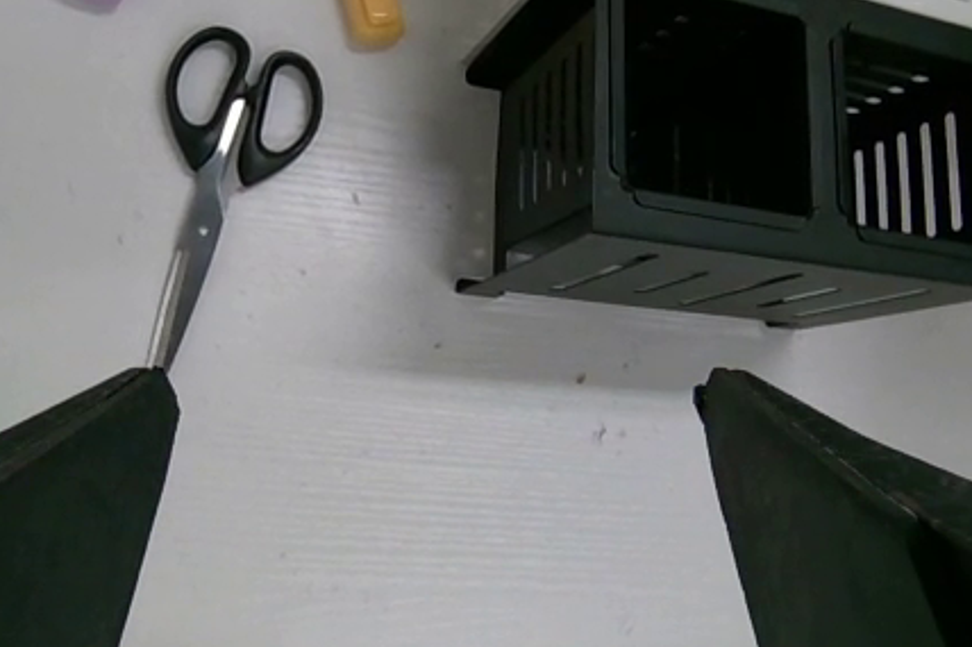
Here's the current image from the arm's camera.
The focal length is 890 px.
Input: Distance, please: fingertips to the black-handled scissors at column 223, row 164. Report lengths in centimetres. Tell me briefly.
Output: The black-handled scissors at column 223, row 164 is located 24.5 centimeters from the end effector's fingertips.
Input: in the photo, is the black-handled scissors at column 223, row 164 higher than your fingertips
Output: Yes.
